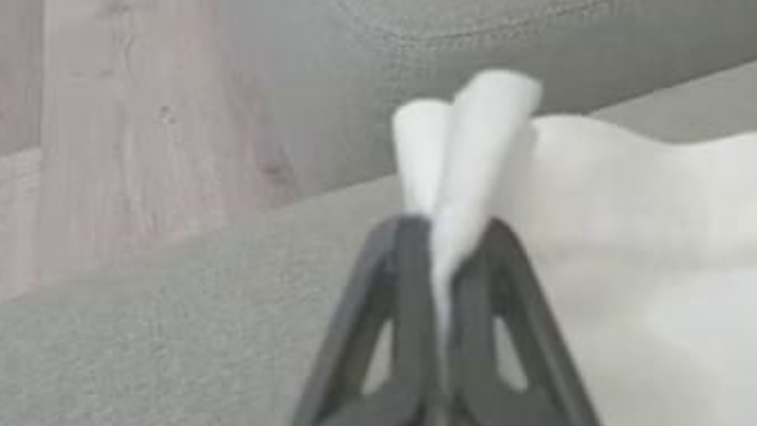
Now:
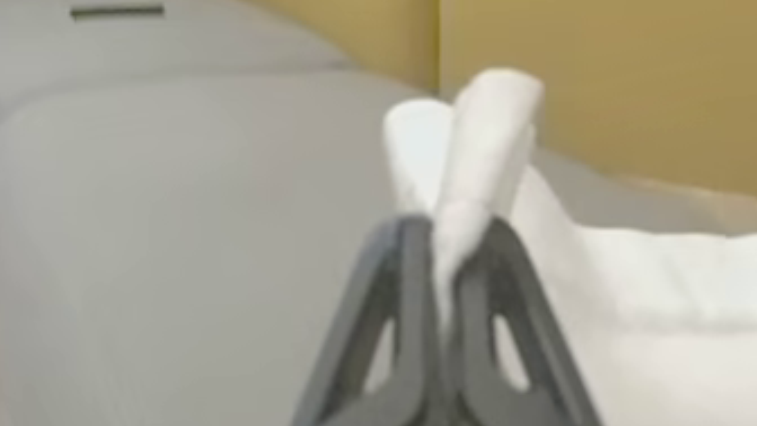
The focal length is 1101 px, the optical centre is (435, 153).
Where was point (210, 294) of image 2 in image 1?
out of view
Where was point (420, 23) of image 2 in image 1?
out of view
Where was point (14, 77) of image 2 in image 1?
out of view
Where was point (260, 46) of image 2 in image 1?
out of view
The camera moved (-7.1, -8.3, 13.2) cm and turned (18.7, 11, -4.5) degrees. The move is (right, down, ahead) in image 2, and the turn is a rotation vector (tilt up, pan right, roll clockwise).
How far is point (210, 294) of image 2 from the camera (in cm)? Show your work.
Same point in image 1: out of view, so can't triangulate
Depth by eye ≈ 75.0 cm
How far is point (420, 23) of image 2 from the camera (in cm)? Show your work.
Same point in image 1: out of view, so can't triangulate
Depth by eye ≈ 164.8 cm
